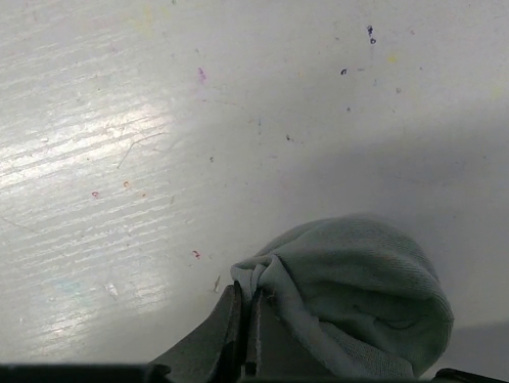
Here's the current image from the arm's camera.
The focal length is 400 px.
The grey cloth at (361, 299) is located 0.043 m from the end effector's fingertips.
